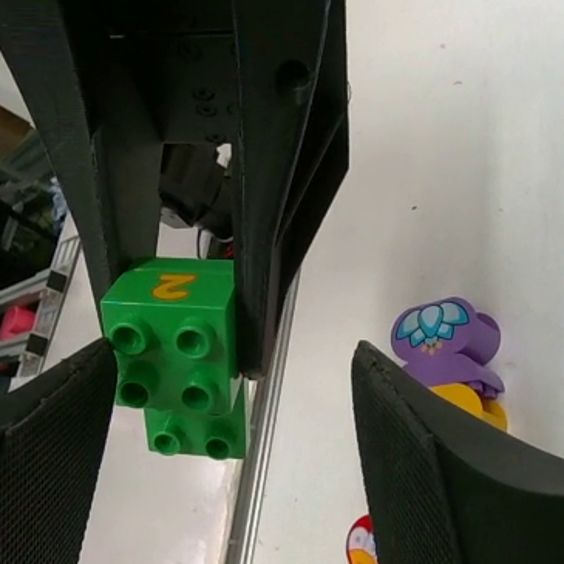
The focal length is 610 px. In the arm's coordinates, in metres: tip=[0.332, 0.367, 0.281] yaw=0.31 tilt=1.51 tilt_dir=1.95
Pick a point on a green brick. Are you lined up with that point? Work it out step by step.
Green brick: pixel (218, 436)
Going straight down, the gripper lands at: (232, 354)
Error right in the picture ≈ -0.030 m
Error up in the picture ≈ -0.008 m
Picture right, in the arm's axes = (cos(yaw), sin(yaw)) = (cos(0.31), sin(0.31)) = (0.952, 0.305)
Picture up, in the arm's axes = (-sin(yaw), cos(yaw)) = (-0.305, 0.952)
Move = error right * picture right + error up * picture up = -0.030 * (0.952, 0.305) + (-0.008) * (-0.305, 0.952) = (-0.026, -0.017) m
Goal = tip + move = (0.332, 0.367) + (-0.026, -0.017) = (0.306, 0.350) m
Length of the move = sqrt((-0.026)^2 + (-0.017)^2) = 0.031 m
Lined up (within 0.02 m)? 0.031 >= 0.02, so no
